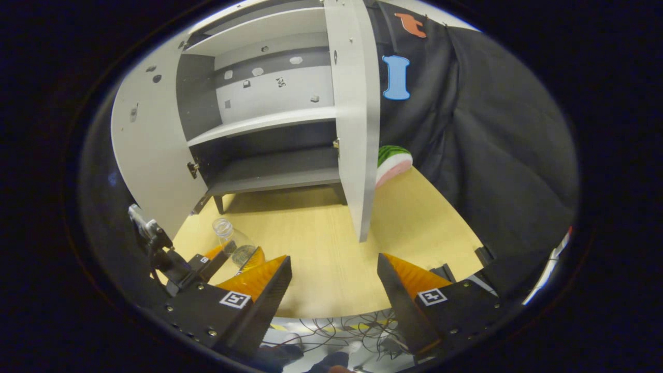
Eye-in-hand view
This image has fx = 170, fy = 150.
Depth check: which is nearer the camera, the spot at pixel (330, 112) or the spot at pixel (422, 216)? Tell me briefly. That would be the spot at pixel (330, 112).
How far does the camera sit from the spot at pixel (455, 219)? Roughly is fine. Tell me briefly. About 451 millimeters.
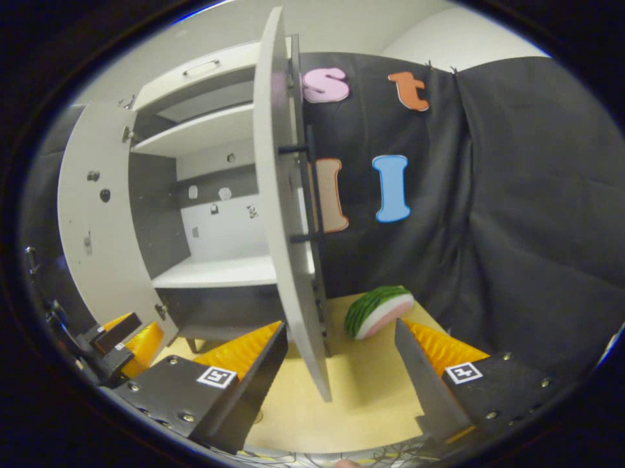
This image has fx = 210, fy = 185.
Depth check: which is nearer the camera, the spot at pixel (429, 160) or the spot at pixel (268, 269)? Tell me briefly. That would be the spot at pixel (268, 269).
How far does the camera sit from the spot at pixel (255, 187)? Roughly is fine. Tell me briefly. About 680 millimeters.
